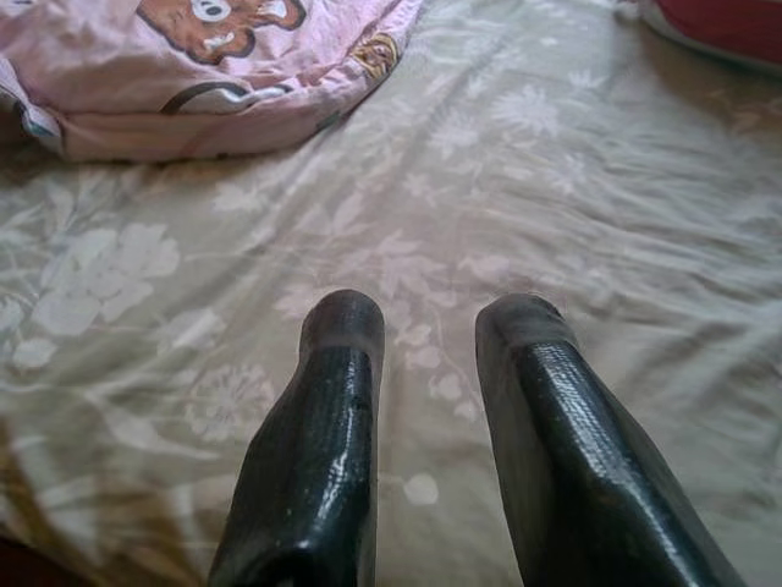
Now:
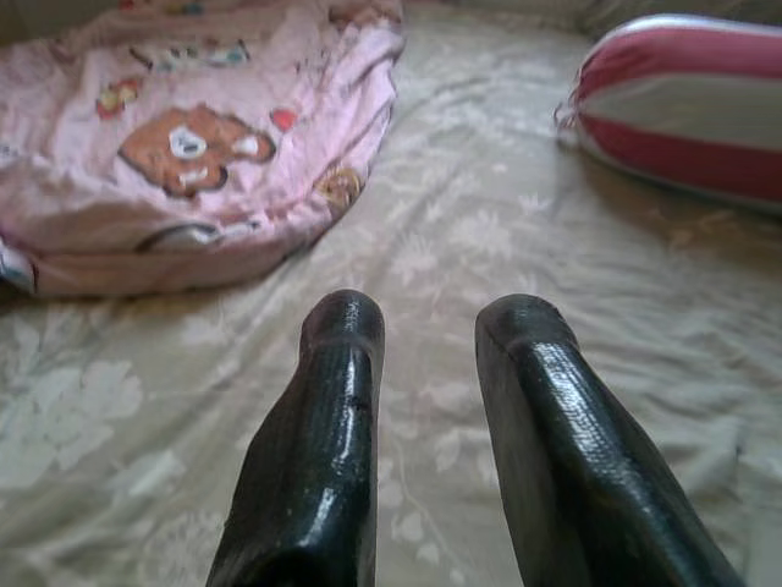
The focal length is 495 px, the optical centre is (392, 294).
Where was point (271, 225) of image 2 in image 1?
[304, 90]
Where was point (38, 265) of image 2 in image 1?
[65, 125]
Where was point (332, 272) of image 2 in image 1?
[369, 143]
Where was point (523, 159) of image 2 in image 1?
[575, 32]
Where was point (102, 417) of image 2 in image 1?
[141, 275]
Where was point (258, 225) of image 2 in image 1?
[290, 89]
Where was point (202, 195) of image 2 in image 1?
[228, 59]
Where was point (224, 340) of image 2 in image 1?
[258, 207]
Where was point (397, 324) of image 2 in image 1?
[435, 197]
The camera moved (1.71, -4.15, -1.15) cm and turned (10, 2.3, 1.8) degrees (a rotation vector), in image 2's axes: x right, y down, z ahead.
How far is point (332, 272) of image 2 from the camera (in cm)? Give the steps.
Same point in image 1: (369, 143)
Lens distortion: small
Without the rotation = (369, 143) rotated by (-10, -2.3, -1.8) degrees = (347, 234)
Shift in y = 234 − 272 = -38 px
Pixels from centre = 234 − 294 = -60 px
Depth = (focal length × move down − pixels from centre × move ahead) ÷ shift = (495 × (-4.15) − (-60) × (-1.15)) ÷ (-38) = (-2054.25 − 69) ÷ (-38) = -2123.25 ÷ (-38) = 55.9 cm
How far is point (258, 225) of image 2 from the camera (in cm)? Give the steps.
Same point in image 1: (290, 89)
Lens distortion: small
Without the rotation = (290, 89) rotated by (-10, -2.3, -1.8) degrees = (270, 186)
Shift in y = 186 − 225 = -39 px
Pixels from centre = 186 − 294 = -108 px
Depth = (focal length × move down − pixels from centre × move ahead) ÷ shift = (495 × (-4.15) − (-108) × (-1.15)) ÷ (-39) = (-2054.25 − 124.2) ÷ (-39) = -2178.45 ÷ (-39) = 55.9 cm
